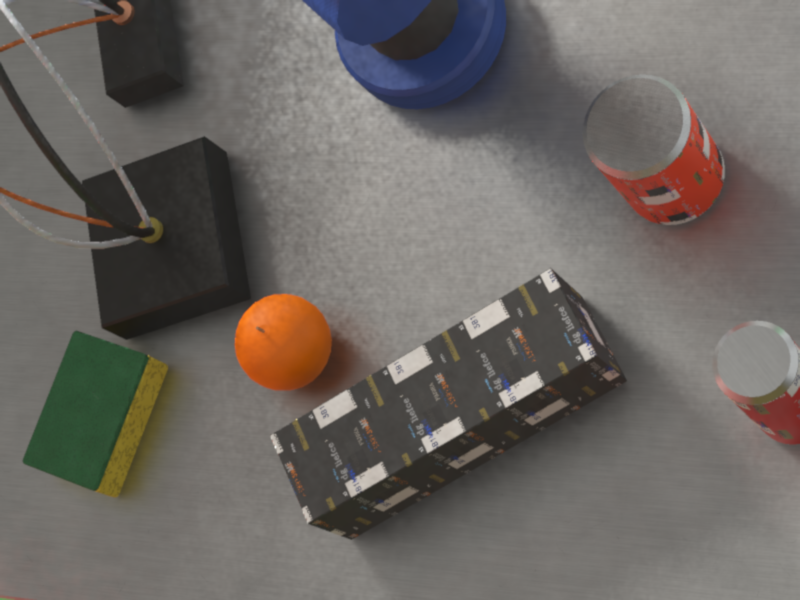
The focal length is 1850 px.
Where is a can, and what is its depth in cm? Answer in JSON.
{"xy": [654, 149], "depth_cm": 122.0}
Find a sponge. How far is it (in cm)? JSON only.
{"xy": [95, 414], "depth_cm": 141.7}
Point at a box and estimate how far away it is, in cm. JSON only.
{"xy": [447, 407], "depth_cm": 126.4}
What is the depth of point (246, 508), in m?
1.388
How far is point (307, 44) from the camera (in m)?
1.477
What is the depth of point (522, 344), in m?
1.255
